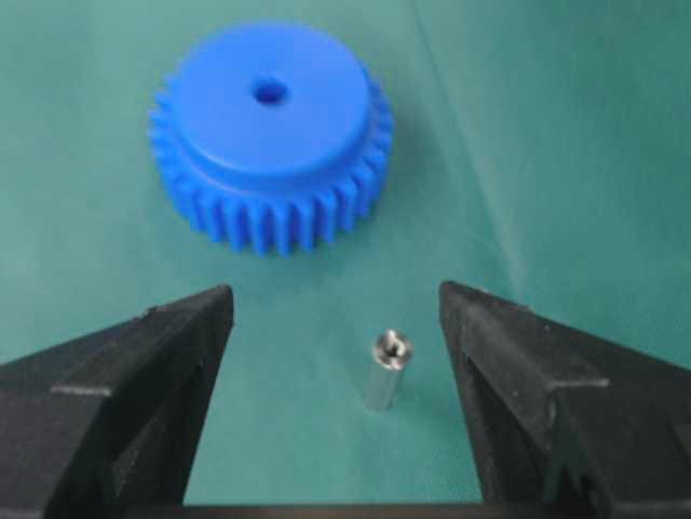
<question>how far the spot at 208,111 from the gear at pixel 269,135</question>
<answer>about 1.0 inches</answer>
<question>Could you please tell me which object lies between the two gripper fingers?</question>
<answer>A small silver metal cylinder with a hole in its top is between the two gripper fingers.</answer>
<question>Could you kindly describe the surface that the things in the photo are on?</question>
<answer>They are on a plain green surface.</answer>
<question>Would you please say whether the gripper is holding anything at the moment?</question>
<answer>No, the gripper's fingers are open and not holding anything.</answer>
